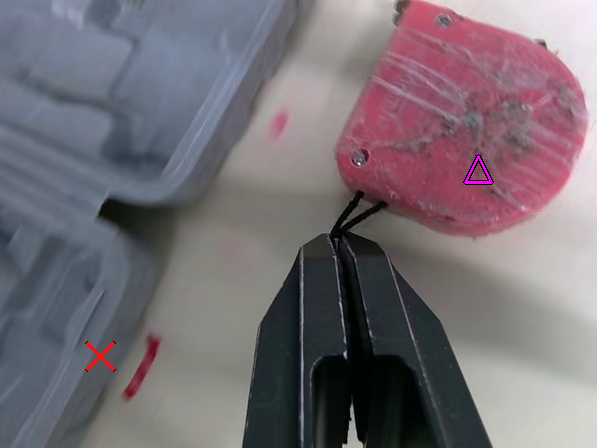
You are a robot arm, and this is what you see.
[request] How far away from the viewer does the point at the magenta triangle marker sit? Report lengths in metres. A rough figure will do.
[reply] 0.09 metres from the camera.
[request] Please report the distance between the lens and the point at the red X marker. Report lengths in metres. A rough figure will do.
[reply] Looks like 0.10 metres.
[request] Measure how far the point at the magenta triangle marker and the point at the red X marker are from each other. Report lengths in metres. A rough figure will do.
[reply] About 0.11 metres, straight-line.
